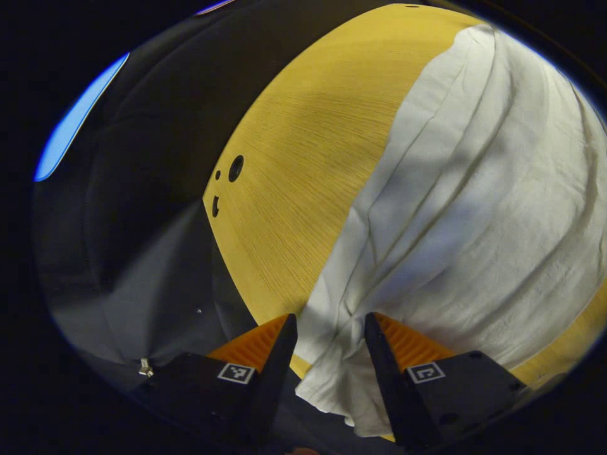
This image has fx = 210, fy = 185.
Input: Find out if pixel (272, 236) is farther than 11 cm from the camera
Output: Yes
